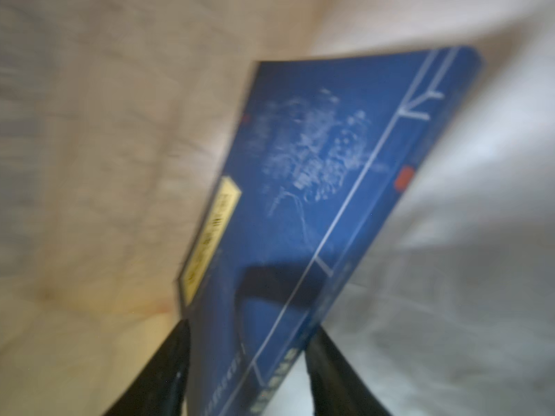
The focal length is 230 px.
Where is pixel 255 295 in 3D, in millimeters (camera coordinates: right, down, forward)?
(-11, 38, 108)

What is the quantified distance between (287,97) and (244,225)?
2.72 inches

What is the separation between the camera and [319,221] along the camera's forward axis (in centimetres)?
8.9

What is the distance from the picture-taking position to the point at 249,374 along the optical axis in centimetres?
9.9

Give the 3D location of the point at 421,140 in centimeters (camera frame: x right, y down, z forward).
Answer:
(3.9, -1.7, 6.9)

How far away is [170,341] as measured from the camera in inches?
3.01

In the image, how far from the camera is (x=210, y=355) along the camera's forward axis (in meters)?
0.124

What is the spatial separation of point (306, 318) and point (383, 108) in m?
0.070

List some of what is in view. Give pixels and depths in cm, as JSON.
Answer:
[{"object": "book", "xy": [301, 173], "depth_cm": 10.3}]

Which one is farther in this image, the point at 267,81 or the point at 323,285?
the point at 267,81

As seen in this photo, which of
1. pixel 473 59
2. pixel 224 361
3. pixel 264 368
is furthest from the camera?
pixel 224 361

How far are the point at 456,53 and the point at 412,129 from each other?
0.064ft

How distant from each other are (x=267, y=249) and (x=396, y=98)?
7.3 cm

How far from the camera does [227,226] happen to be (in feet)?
0.472

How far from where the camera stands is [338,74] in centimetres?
9.9

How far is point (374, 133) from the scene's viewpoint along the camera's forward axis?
80 mm

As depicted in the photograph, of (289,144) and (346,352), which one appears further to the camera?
(346,352)

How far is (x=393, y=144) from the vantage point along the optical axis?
2.91 inches
